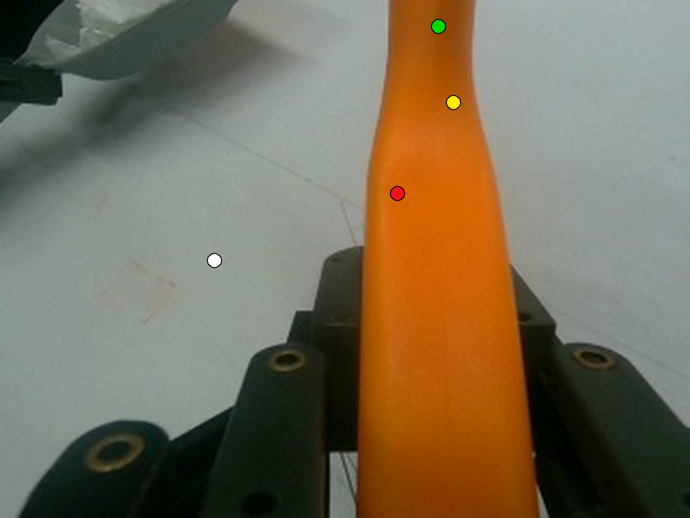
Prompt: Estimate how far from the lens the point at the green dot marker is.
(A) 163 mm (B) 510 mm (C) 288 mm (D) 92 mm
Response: (D)

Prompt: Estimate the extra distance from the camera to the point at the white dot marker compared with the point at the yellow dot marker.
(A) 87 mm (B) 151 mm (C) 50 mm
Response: (B)

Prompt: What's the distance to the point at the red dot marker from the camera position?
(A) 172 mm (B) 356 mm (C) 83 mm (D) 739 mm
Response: (C)

